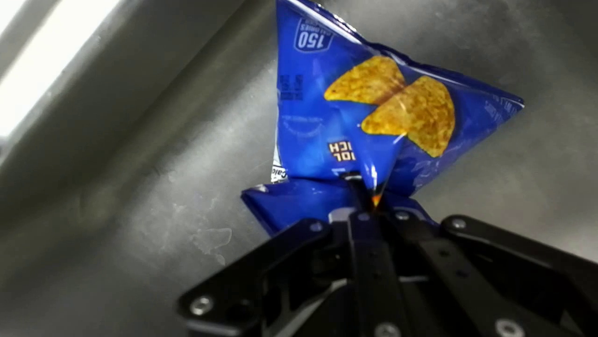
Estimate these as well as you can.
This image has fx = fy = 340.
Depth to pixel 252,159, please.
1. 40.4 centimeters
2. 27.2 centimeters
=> 2
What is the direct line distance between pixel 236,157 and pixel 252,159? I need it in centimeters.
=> 1.3 centimeters
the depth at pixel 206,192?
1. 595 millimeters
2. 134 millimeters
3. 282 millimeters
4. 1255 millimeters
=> 3
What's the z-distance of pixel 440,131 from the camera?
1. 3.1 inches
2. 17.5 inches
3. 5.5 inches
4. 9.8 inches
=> 3
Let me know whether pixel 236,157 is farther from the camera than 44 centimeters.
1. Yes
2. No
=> 2
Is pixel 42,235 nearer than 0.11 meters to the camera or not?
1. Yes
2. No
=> 2
